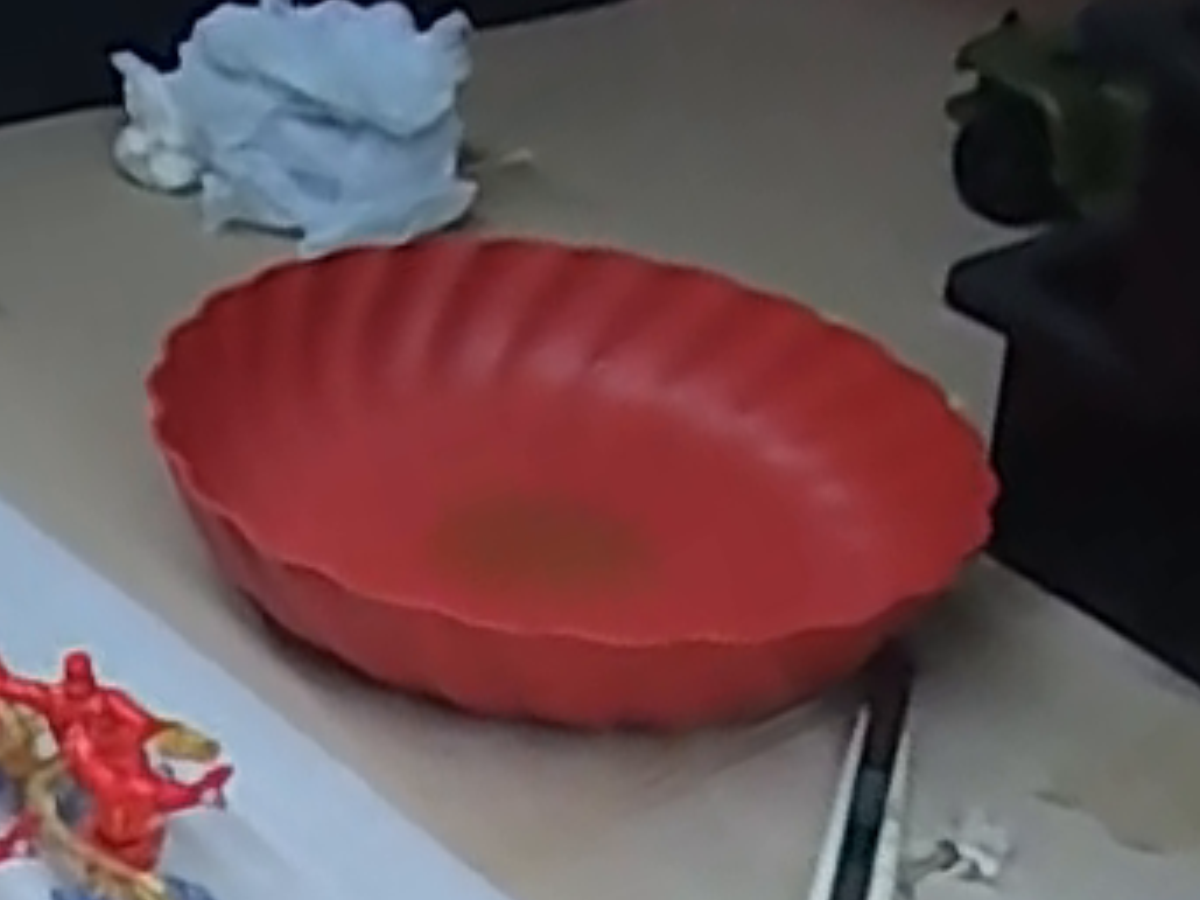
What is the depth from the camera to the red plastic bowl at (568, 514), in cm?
61.3
